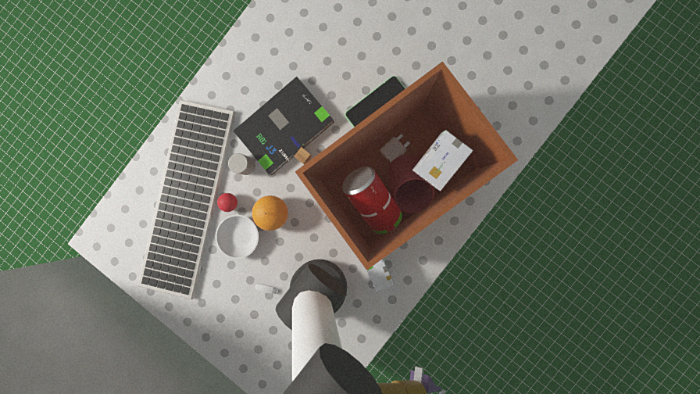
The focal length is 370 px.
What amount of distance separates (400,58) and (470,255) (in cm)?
103.9

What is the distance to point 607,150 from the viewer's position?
1567 mm

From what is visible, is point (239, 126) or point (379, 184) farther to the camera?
point (239, 126)

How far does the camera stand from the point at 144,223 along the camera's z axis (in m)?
0.851

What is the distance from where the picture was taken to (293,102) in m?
0.812

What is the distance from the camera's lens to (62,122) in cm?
171.4

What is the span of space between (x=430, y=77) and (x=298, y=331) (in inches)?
17.64

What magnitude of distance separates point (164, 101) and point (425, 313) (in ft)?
4.955

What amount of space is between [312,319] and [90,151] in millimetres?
1666

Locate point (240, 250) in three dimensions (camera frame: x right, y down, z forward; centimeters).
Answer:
(-24.6, 12.0, 82.9)

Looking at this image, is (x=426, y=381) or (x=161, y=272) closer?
(x=426, y=381)

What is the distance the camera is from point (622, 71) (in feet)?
5.145

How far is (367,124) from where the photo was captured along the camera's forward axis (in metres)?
0.605

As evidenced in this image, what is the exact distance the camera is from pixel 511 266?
1583 millimetres

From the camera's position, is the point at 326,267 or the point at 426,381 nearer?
the point at 426,381

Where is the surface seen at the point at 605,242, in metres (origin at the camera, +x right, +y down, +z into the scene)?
(1.083, 0.193, 1.561)

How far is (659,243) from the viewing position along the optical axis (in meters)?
1.548
